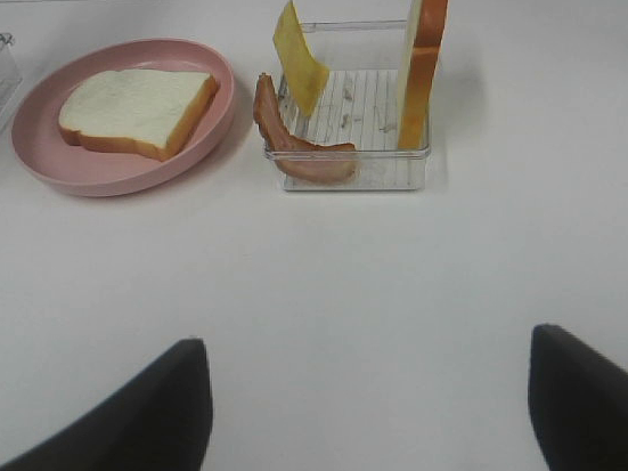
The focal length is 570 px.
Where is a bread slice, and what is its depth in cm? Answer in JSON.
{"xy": [145, 112], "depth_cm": 51.3}
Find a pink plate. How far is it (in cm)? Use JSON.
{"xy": [76, 170], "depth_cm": 50.2}
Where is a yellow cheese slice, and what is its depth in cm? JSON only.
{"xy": [307, 75], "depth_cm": 54.5}
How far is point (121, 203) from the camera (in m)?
0.482
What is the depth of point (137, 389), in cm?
9.2
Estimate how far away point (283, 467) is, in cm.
33.8
